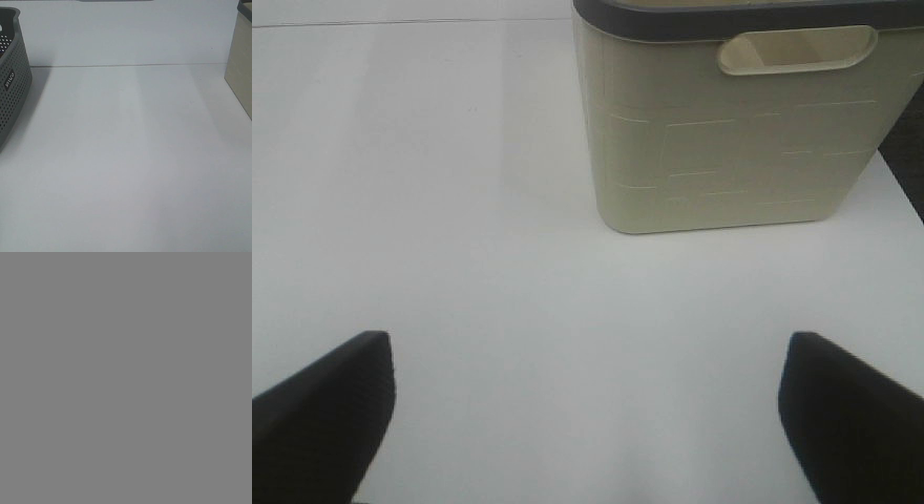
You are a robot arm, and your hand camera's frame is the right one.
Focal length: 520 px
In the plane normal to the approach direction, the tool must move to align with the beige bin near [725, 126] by 9.7 cm right and 1.4 cm up.
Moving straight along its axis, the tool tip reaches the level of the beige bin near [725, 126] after 25.1 cm.
